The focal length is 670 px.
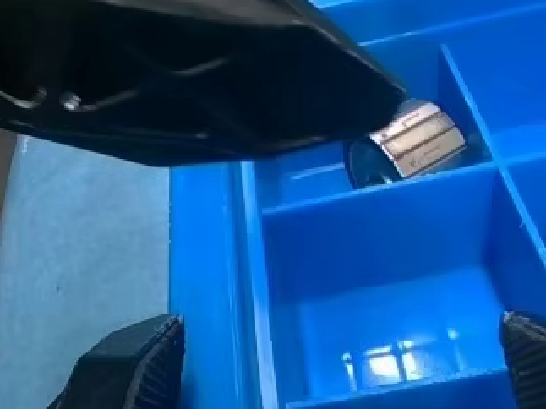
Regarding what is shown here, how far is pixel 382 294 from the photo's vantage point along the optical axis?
6.85 inches

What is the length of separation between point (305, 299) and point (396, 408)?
0.194ft

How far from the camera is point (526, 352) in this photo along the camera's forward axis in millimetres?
93

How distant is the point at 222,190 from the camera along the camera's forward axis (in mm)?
140

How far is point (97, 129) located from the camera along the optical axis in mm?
72

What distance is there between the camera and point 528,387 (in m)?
0.09

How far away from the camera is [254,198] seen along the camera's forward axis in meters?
0.14

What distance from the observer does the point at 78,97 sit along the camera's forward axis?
6.9 centimetres

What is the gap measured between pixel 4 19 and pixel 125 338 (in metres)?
0.04

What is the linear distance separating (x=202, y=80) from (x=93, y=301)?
0.465ft

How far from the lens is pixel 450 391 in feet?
0.39

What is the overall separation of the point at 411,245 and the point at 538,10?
71 mm

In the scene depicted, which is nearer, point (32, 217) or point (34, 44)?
point (34, 44)

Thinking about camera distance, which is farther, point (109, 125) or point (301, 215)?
point (301, 215)

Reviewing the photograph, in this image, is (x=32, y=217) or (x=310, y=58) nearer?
(x=310, y=58)

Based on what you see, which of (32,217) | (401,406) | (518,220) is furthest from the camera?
(32,217)

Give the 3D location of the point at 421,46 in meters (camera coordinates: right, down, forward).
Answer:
(0.039, -0.042, 0.183)

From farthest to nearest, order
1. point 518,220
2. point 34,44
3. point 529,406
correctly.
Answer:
point 518,220 → point 529,406 → point 34,44

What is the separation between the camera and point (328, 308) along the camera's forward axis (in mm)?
174

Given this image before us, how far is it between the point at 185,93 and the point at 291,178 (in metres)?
0.14

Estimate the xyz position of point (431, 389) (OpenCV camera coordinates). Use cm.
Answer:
(2.8, 3.3, 11.7)

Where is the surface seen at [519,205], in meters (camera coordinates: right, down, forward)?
(0.055, 0.000, 0.151)
